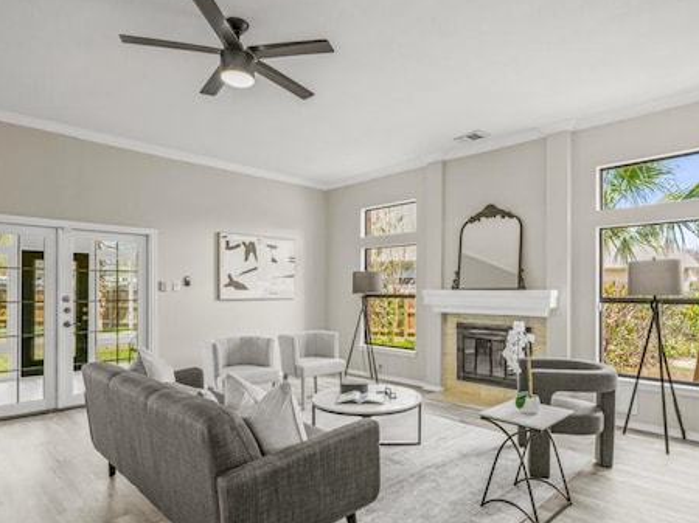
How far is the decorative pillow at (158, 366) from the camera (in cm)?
296.9
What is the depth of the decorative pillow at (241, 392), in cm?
231.4
